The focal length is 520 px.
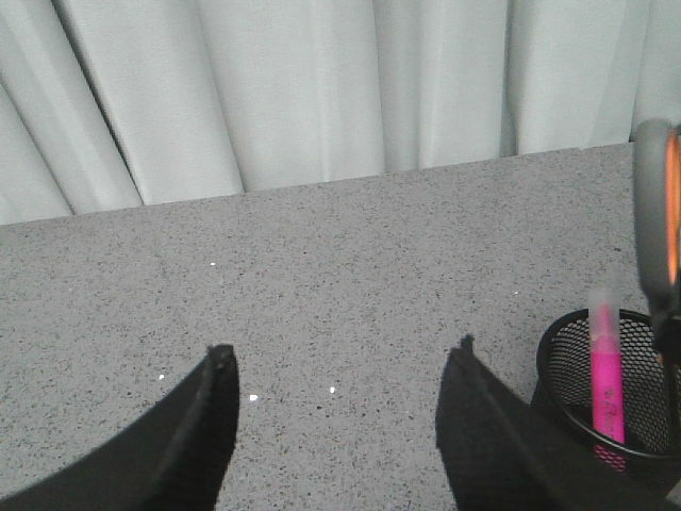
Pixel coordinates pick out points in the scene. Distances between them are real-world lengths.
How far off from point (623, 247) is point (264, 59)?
1.223ft

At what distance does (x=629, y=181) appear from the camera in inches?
21.51

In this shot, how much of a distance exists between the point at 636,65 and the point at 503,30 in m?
0.153

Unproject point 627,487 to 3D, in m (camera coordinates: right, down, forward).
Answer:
(0.036, 0.032, 0.067)

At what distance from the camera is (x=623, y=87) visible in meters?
0.556

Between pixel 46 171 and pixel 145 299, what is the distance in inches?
7.20

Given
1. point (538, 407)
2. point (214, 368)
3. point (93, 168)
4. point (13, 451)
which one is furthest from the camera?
point (93, 168)

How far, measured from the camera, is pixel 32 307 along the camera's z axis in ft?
1.505

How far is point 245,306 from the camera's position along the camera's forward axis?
0.445 metres

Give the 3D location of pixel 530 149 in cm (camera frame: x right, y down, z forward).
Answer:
(21.6, -9.6, 60.0)

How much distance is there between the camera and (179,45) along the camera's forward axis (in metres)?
0.460

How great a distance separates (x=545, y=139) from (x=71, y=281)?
0.508m

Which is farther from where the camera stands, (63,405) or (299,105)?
(299,105)

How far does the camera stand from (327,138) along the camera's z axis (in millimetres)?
538

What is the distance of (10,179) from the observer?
1.692ft

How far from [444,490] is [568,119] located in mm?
420

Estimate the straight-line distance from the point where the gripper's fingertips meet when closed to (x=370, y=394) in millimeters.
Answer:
270

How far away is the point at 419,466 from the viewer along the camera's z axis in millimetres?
332

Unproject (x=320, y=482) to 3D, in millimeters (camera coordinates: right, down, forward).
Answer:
(-13, 154, 329)

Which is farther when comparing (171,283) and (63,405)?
(171,283)

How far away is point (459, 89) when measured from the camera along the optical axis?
53.0cm

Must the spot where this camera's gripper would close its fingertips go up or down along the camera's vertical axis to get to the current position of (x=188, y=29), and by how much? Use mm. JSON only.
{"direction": "up", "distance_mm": 212}

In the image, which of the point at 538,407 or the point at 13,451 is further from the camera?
the point at 13,451

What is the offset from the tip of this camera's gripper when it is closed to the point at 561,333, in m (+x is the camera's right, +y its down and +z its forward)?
(0.126, 0.024, 0.185)

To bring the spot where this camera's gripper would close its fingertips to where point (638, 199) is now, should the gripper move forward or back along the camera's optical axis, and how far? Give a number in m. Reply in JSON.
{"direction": "forward", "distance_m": 0.077}

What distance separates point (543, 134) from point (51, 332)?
1.716 ft

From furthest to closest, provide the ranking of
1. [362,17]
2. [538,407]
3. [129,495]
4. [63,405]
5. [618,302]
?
[362,17]
[618,302]
[63,405]
[538,407]
[129,495]
